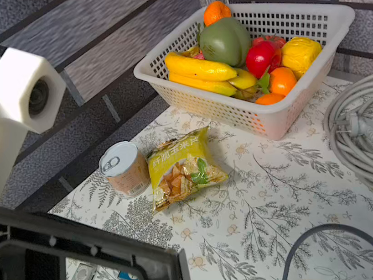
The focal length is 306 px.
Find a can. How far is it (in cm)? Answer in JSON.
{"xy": [125, 168], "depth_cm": 51.1}
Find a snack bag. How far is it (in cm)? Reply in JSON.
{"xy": [183, 170], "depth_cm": 48.6}
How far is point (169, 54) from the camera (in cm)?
62.4
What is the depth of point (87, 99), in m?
0.64
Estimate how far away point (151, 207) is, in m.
0.51
